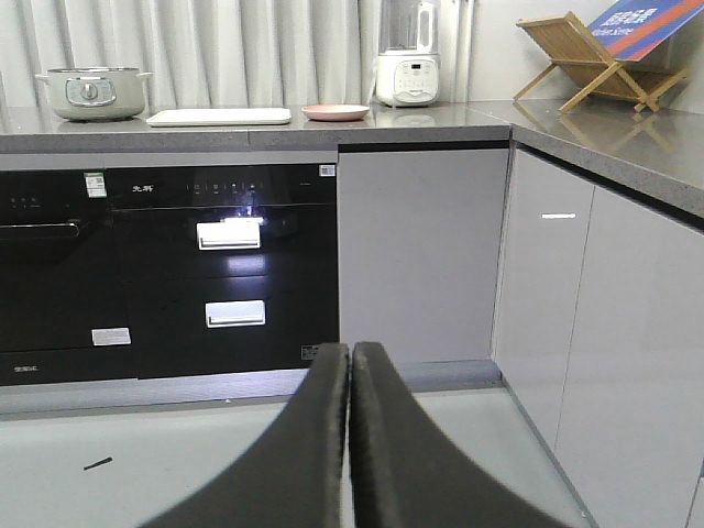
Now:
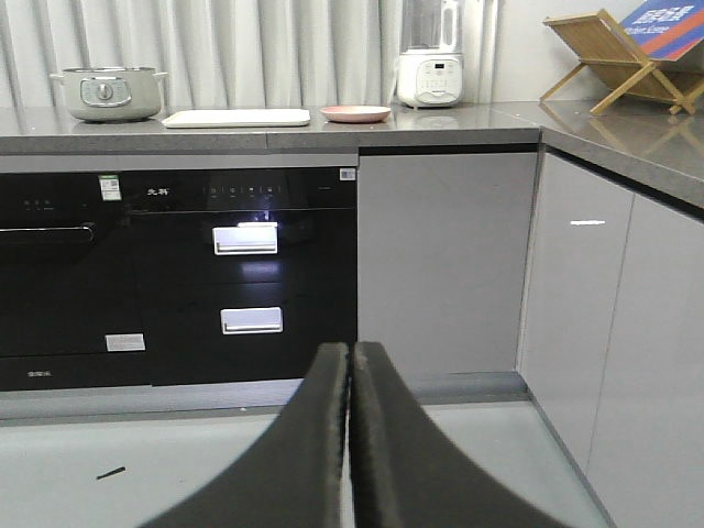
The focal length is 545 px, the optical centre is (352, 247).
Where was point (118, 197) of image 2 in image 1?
[103, 194]
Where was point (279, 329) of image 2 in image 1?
[262, 322]
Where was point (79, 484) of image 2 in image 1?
[68, 475]
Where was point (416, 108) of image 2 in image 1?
[394, 107]
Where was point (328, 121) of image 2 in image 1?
[309, 119]
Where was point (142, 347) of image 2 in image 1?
[127, 340]
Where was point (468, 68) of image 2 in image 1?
[444, 68]
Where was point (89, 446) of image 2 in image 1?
[77, 438]
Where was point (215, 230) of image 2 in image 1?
[198, 226]
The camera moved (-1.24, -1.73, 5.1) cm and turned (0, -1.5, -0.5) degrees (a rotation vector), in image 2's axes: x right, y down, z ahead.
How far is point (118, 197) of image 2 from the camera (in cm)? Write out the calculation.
Same point in image 1: (103, 194)
Lens distortion: small
Without the rotation = (103, 194) rotated by (0, 1.5, 0.5) degrees = (121, 193)
Parallax in y = 193 − 197 = -4 px, too small to triangulate
Estimated depth ≈ 136.3 cm
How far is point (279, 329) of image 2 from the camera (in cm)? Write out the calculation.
Same point in image 1: (262, 322)
Lens distortion: small
Without the rotation = (262, 322) rotated by (0, 1.5, 0.5) degrees = (276, 321)
Parallax in y = 321 − 329 = -8 px, too small to triangulate
Estimated depth ≈ 153.1 cm
